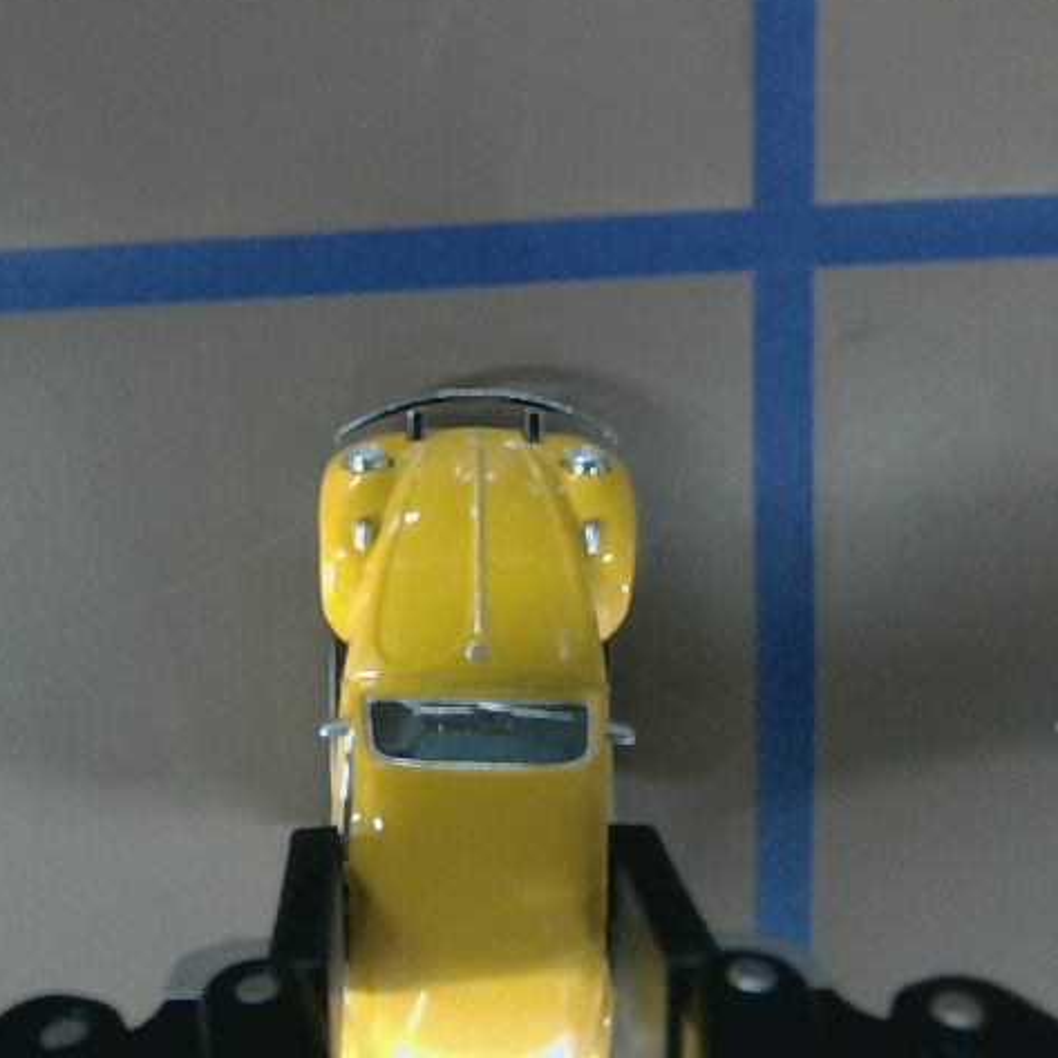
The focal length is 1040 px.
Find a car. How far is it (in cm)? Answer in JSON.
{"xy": [477, 723], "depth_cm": 13.9}
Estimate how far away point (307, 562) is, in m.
0.179
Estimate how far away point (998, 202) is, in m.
0.169
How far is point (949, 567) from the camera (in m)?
0.178
